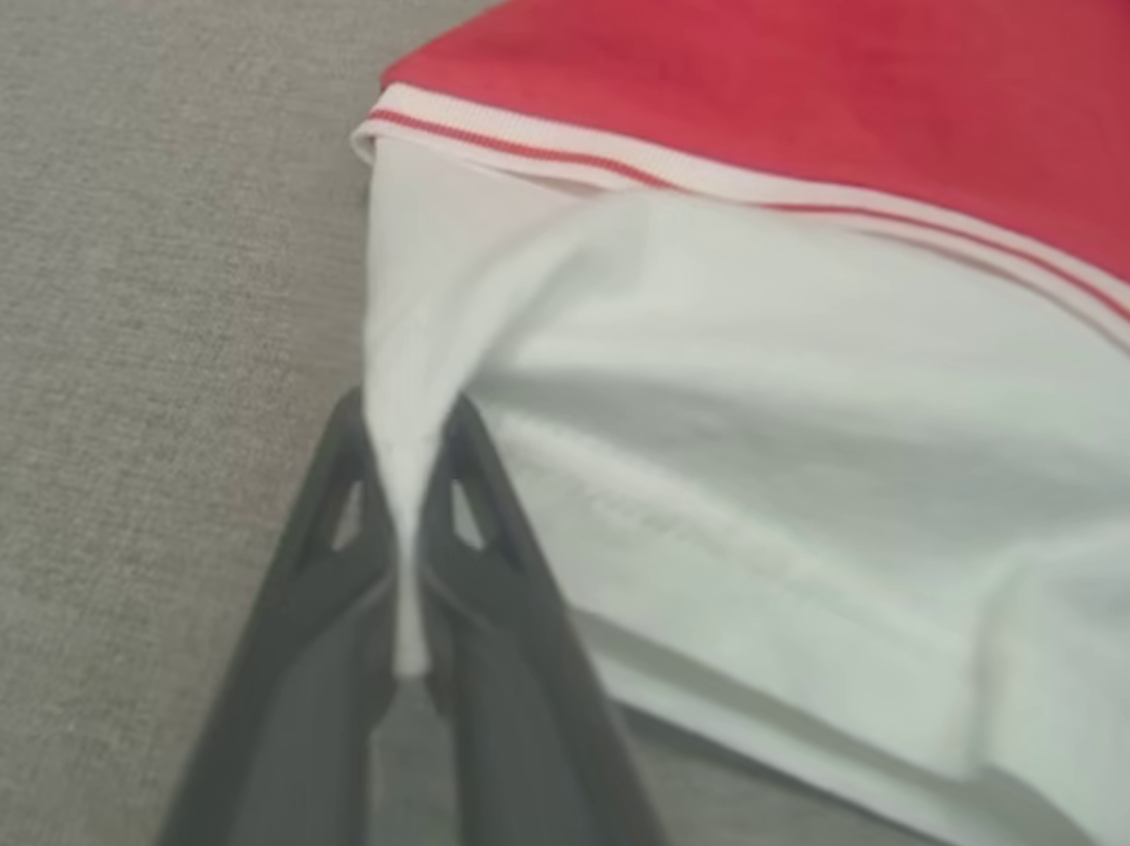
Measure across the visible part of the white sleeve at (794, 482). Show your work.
Real size ≈ 7.0 cm
Endpoints: (686, 730), (900, 241)
Size in pixels = sqrt((900 - 686)^2 + (730 - 241)^2) = 534 px
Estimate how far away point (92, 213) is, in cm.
18.4
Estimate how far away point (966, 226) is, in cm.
14.7
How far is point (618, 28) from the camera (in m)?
0.18
